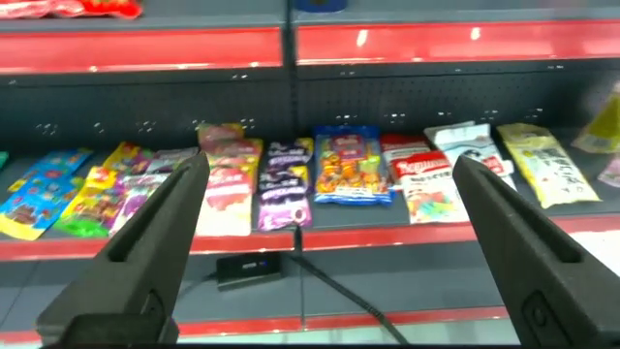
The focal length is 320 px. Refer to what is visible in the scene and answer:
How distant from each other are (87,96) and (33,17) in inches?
15.34

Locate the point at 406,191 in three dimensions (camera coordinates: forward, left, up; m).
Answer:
(0.675, -0.212, -0.023)

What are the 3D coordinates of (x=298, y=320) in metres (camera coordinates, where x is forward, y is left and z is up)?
(0.898, 0.022, -0.394)

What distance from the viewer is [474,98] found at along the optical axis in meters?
0.769

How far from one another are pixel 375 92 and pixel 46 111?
0.744m

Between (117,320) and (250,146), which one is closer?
(117,320)

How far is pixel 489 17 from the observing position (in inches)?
13.47

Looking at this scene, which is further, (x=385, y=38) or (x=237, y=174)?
(x=237, y=174)

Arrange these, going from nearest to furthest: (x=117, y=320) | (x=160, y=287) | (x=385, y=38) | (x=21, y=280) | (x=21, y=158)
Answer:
(x=117, y=320)
(x=160, y=287)
(x=385, y=38)
(x=21, y=158)
(x=21, y=280)

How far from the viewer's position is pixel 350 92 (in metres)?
0.731

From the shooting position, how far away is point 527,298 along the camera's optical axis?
0.269 feet

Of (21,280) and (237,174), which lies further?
(21,280)

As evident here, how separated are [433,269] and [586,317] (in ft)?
3.381

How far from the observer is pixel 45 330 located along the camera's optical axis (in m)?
0.062

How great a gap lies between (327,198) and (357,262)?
0.433 m

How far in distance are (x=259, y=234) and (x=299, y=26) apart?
0.409m

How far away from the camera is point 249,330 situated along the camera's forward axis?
36.24 inches

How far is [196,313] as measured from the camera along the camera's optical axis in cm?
89.5

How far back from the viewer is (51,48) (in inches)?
13.41

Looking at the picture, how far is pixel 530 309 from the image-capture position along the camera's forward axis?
8.1 centimetres

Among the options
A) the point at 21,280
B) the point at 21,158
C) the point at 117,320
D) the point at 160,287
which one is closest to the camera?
the point at 117,320

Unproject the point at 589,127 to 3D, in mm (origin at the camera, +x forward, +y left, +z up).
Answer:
(757, -680, 128)

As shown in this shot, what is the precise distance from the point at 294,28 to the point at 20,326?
1129 millimetres
